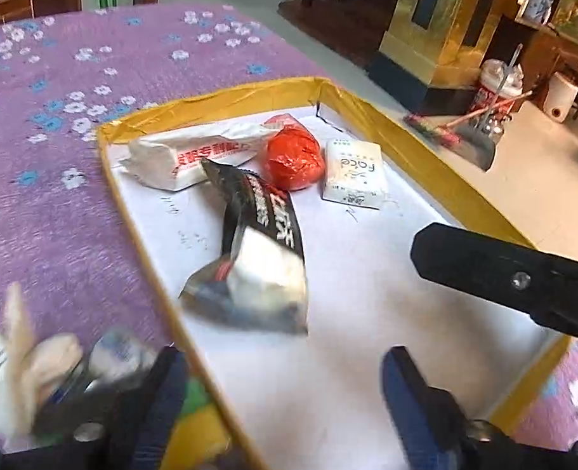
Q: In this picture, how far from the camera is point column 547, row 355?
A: Roughly 21.0 cm
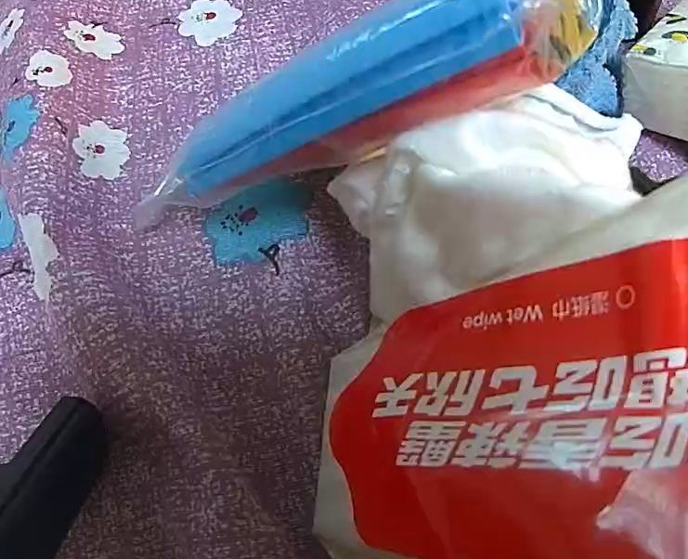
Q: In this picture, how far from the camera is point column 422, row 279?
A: Roughly 10.6 cm
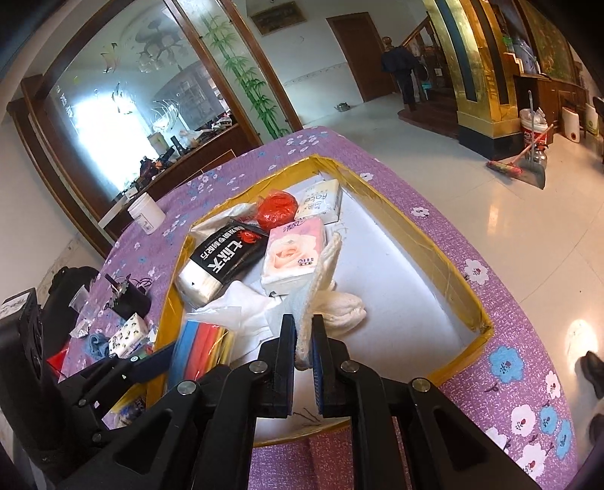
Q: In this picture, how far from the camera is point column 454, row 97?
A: Roughly 169.9 cm
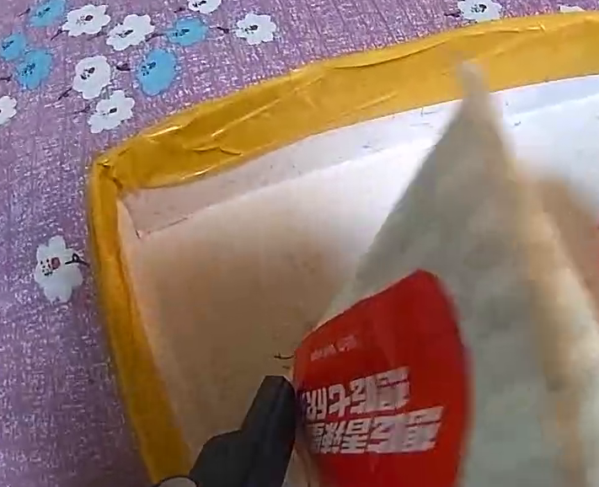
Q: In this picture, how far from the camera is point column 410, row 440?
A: Roughly 7.7 cm
